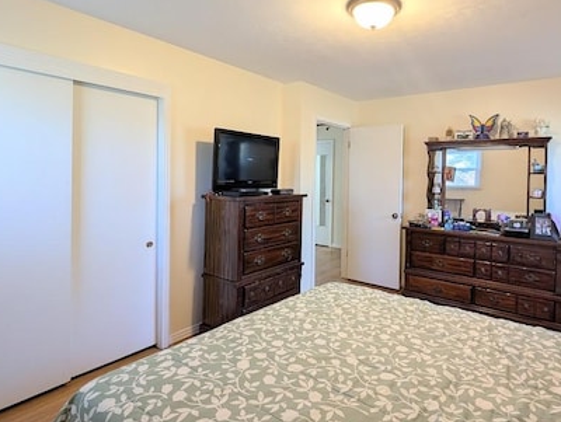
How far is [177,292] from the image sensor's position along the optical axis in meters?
3.18

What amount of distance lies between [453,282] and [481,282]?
0.87 feet

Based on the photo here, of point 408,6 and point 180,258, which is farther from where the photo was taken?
point 180,258

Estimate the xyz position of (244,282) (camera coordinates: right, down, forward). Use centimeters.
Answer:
(-25, 55, 293)

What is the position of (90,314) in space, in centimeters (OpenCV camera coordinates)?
(-126, 69, 275)

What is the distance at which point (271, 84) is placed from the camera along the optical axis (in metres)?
3.68

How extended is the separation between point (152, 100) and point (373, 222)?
2756 mm

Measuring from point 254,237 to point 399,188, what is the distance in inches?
77.9

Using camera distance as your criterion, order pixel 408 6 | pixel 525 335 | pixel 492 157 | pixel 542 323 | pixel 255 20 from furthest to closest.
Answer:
1. pixel 492 157
2. pixel 542 323
3. pixel 255 20
4. pixel 408 6
5. pixel 525 335

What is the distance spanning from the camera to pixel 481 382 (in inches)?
46.8

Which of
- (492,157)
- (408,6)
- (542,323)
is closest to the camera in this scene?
(408,6)

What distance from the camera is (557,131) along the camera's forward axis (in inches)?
117

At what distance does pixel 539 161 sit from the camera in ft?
10.0

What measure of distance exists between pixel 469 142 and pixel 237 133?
2.40m

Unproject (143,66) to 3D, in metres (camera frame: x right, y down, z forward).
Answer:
(-0.99, -1.11, 2.75)

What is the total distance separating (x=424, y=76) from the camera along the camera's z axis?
3171 mm

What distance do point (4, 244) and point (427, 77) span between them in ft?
11.5

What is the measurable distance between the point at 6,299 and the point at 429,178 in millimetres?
3684

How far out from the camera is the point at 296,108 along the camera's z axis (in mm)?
3669

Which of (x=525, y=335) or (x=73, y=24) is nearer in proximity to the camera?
(x=525, y=335)

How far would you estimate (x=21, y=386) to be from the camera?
249 centimetres

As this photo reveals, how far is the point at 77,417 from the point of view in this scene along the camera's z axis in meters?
1.31
